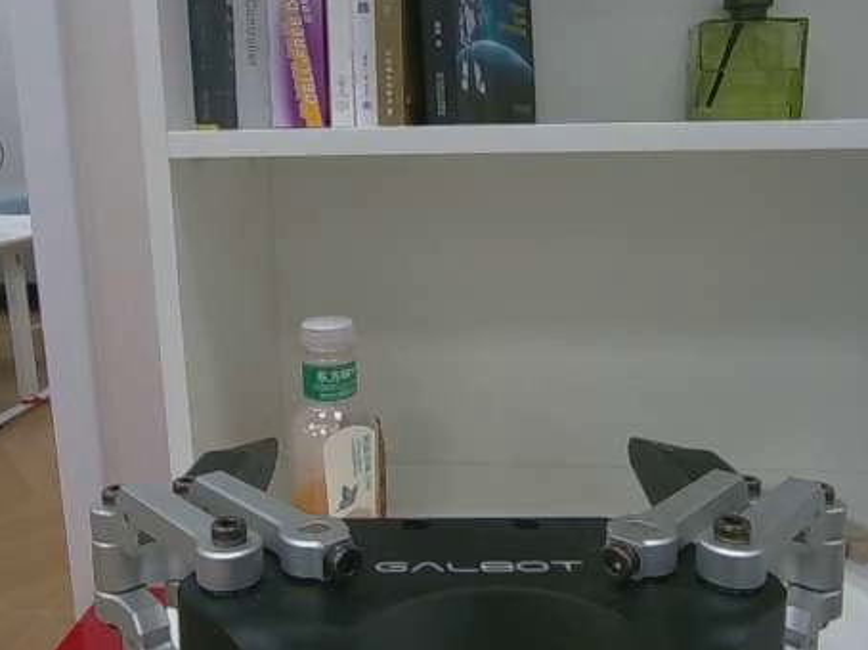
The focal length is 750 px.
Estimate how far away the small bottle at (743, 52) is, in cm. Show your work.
Actual size ≈ 9.5 cm
Endpoints: (691, 52), (805, 52)
Apparent size = 805 - 691 = 114 px
Distance = focal length · actual size / apparent size = 750 · 9.5 / 114 = 62.5 cm
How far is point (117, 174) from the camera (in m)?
0.771
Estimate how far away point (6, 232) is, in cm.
319.0
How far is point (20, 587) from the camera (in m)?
1.879
